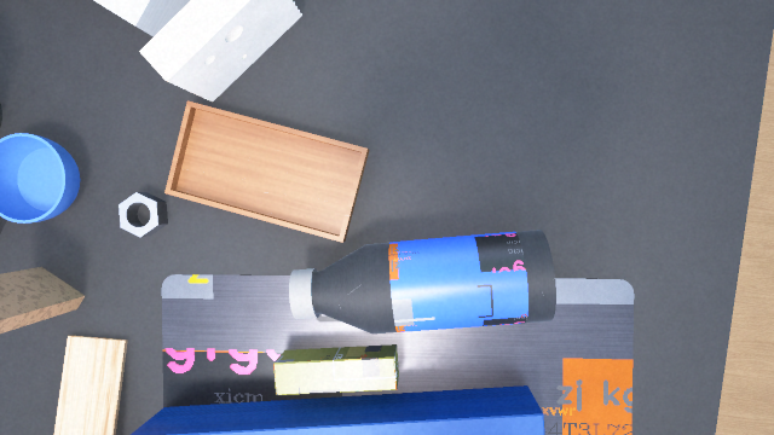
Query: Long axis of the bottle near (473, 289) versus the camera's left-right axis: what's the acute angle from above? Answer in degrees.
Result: 5°
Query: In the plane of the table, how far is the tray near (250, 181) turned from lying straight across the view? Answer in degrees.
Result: 15°
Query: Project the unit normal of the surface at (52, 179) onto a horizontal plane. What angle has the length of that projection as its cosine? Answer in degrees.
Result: 90°
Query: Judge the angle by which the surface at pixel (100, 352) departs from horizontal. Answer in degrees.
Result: 9°
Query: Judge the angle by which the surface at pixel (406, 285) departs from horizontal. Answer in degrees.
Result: 10°
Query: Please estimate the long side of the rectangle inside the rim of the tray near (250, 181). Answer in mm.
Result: 115 mm
